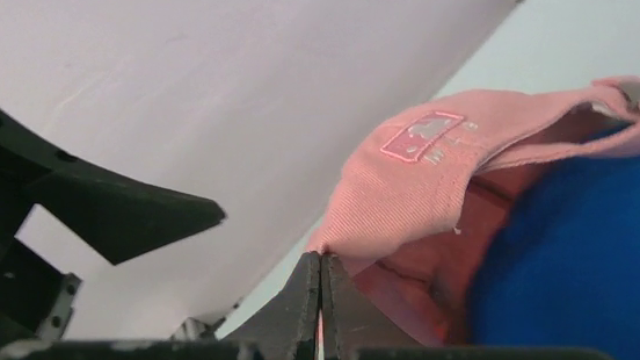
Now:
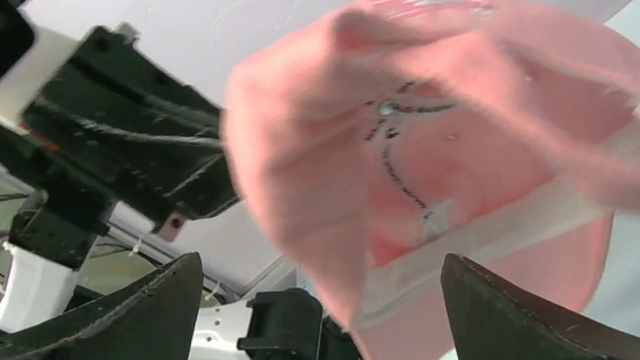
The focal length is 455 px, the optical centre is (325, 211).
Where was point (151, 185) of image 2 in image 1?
moved
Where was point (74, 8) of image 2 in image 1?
out of view
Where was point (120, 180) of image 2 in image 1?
moved
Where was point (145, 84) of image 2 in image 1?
moved
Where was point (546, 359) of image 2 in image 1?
on the gripper
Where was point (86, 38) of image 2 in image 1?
moved
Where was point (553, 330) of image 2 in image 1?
on the gripper
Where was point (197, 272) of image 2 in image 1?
on the gripper
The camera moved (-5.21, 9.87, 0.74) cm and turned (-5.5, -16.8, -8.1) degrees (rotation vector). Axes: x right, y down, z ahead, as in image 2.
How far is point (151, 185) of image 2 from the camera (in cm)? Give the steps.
In image 1: it moved, so can't triangulate
Estimated depth ≈ 23.3 cm
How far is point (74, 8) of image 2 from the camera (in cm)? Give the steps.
In image 1: out of view, so can't triangulate
Estimated depth ≈ 56.1 cm
